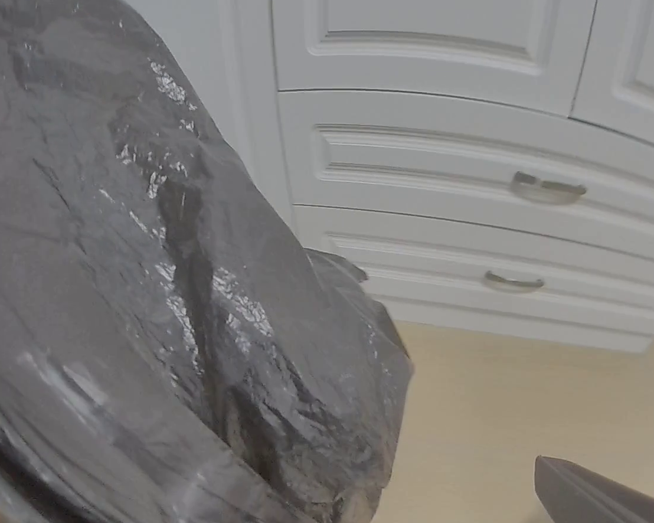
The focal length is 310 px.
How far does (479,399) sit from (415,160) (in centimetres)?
41.5

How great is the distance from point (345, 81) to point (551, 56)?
0.261 metres

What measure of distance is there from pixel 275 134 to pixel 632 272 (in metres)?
0.639

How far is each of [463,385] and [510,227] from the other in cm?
29.3

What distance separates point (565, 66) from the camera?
0.276m

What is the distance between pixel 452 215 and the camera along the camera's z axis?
1.464 feet

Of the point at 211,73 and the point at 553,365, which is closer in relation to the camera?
the point at 211,73

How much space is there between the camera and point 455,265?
49.6 centimetres

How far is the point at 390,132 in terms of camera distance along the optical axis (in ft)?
1.341

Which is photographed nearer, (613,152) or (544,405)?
(613,152)

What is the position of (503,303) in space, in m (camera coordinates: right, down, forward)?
(0.328, 0.072, 0.507)

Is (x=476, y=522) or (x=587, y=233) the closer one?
(x=476, y=522)

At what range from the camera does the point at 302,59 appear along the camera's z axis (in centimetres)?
38.7

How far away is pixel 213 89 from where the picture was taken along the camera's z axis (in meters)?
0.447

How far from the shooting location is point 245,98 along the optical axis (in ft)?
1.453

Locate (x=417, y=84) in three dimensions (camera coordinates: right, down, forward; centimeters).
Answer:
(10.5, -23.0, 36.1)

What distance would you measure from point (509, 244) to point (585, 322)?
0.854 ft

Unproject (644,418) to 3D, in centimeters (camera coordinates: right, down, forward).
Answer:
(60.9, 28.5, 33.9)

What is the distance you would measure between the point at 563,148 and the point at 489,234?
17.0 cm

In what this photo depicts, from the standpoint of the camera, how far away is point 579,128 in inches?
12.04

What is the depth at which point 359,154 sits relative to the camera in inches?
17.39
